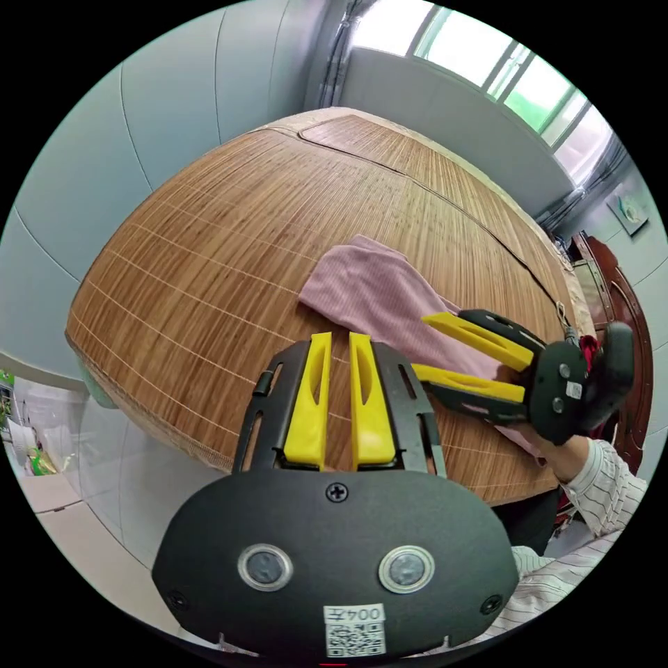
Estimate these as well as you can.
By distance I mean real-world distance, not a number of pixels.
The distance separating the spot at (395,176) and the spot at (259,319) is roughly 28.8 inches.
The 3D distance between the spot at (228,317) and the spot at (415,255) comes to 17.7 inches.
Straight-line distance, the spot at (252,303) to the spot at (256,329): 2.0 inches.
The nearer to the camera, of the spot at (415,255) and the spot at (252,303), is the spot at (252,303).
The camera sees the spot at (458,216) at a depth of 23.0 inches.
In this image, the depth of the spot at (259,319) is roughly 12.7 inches.
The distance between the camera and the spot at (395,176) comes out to 22.5 inches.
